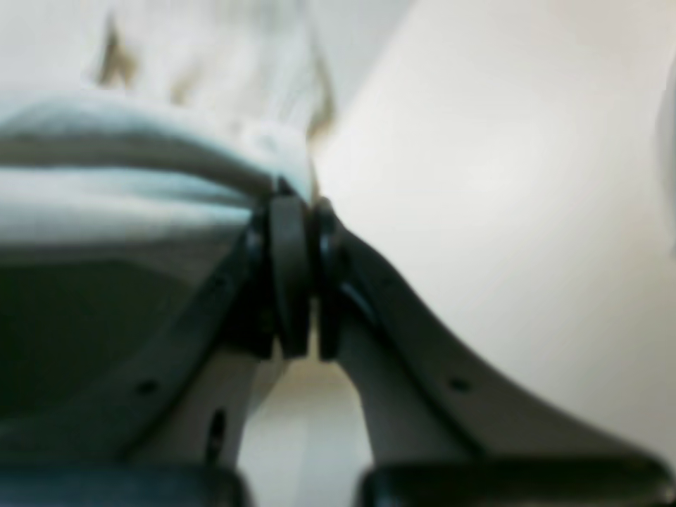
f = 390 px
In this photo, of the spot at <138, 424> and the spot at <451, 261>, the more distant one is the spot at <451, 261>.
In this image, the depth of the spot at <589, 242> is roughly 30.8 centimetres.
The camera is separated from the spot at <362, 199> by 24.5 centimetres.
